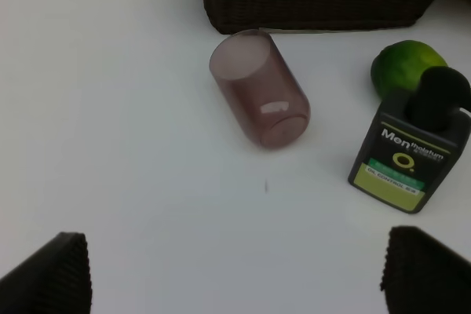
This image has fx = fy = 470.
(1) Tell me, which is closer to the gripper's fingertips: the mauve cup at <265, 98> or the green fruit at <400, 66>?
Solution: mauve cup
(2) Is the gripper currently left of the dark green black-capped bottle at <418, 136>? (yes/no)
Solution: yes
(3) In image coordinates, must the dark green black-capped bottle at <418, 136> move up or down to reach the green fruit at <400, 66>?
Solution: up
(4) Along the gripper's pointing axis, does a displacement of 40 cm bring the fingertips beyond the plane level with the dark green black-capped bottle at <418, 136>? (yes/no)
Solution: yes
